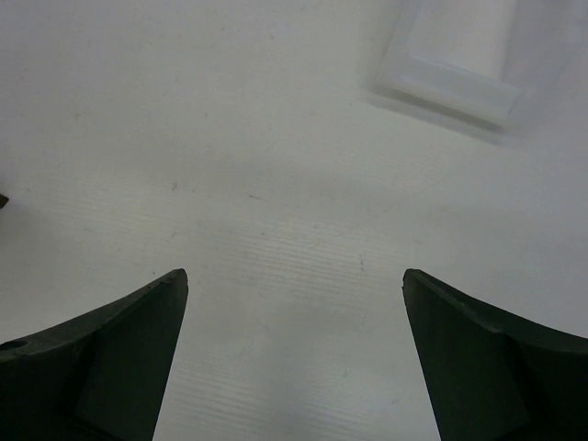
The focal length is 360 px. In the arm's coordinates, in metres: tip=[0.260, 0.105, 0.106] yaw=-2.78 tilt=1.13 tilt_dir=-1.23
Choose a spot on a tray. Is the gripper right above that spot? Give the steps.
Tray: pixel (457, 69)
Where the gripper would land: (292, 291)
Gap right in the image ≈ 0.121 m
Gap up in the image ≈ 0.162 m
Image right, in the arm's axes = (cos(yaw), sin(yaw)) = (cos(-2.78), sin(-2.78)) = (-0.935, -0.354)
Image up, in the arm's axes = (-sin(yaw), cos(yaw)) = (0.354, -0.935)
Move = gap right · image right + gap up · image up = 0.121 · (-0.935, -0.354) + 0.162 · (0.354, -0.935) = (-0.056, -0.194) m
Goal = tip + move = (0.260, 0.105) + (-0.056, -0.194) = (0.204, -0.089) m
Length of the move = √((-0.056)² + (-0.194)²) = 0.202 m
Lined up (within 0.02 m)? 0.202 ≥ 0.02, so no
